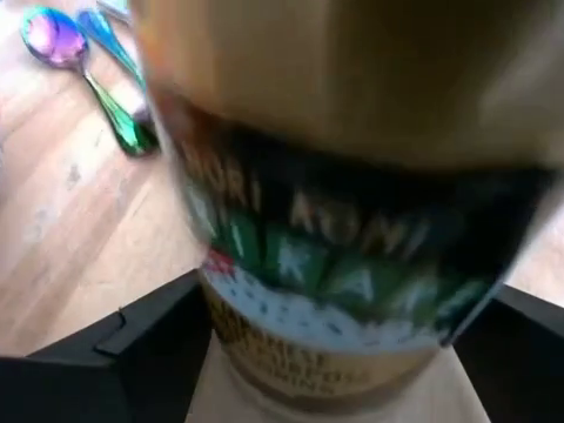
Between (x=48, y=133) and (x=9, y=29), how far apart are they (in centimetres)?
12.8

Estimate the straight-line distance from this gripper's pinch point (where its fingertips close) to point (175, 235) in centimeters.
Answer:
5.7

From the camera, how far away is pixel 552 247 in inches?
5.18

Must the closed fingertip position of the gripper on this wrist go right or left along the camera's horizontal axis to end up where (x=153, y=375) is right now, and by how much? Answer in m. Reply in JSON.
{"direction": "left", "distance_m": 0.036}

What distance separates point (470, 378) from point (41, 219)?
0.475ft

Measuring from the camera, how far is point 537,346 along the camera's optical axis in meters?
0.07

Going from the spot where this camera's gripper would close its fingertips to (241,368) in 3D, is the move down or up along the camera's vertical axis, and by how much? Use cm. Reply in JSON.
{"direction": "down", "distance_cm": 2.0}

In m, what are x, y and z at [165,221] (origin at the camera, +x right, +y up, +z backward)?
(-0.042, -0.004, -0.138)

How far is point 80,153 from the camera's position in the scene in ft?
0.53

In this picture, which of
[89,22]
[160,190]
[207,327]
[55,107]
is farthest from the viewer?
[89,22]

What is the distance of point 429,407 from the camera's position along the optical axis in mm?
97

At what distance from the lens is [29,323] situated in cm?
11.0

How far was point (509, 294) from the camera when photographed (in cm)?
8.1

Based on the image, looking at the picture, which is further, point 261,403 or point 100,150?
point 100,150

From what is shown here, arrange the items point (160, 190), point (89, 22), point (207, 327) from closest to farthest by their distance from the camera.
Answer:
point (207, 327) → point (160, 190) → point (89, 22)

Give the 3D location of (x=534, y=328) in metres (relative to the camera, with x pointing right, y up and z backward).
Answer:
(0.046, -0.021, -0.068)

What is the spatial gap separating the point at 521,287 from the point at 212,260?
4.15 inches

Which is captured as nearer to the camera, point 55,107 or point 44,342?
point 44,342

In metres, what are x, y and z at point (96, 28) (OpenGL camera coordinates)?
(-0.114, 0.112, -0.233)

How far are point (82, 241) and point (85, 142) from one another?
57mm

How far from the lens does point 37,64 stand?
0.697 feet

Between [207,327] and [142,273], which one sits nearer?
[207,327]

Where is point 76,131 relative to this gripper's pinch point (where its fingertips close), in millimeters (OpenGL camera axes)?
(-105, 55, -63)

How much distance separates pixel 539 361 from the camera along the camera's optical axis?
0.07m

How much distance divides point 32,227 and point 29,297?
3.0 centimetres

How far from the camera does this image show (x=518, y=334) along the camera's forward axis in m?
0.07
